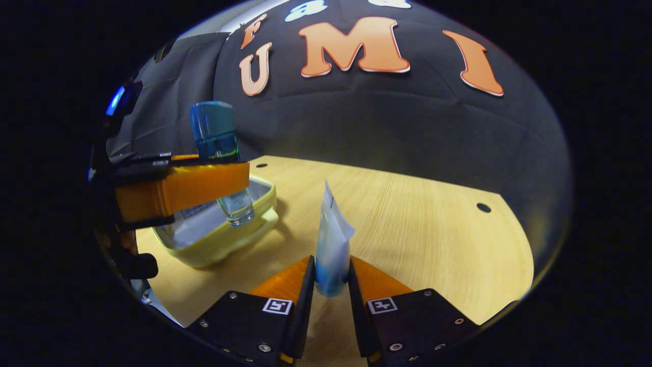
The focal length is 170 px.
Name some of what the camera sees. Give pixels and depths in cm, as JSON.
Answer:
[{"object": "tube", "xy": [332, 244], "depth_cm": 10.5}, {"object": "table", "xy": [433, 229], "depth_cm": 29.2}, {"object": "open suitcase", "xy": [224, 232], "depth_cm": 20.5}]

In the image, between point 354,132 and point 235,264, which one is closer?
point 235,264

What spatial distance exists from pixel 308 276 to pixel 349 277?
0.102 feet

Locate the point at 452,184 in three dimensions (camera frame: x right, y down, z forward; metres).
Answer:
(0.431, -0.015, 0.459)

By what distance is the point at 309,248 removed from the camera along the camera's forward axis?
271 millimetres

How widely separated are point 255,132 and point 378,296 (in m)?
0.844

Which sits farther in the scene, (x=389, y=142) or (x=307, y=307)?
(x=389, y=142)

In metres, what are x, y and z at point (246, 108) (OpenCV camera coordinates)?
(-0.409, -0.444, 0.635)

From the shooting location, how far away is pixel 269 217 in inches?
11.62

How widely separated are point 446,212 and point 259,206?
0.434 m

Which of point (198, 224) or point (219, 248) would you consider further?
point (198, 224)

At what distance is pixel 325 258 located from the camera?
0.353 feet

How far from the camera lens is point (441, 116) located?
0.344 meters

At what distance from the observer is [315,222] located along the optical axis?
338 mm

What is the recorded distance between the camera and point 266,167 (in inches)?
25.30

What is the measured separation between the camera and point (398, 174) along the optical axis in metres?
0.544

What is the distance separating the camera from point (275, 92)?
526mm

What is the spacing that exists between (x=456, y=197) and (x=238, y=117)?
3.371 feet
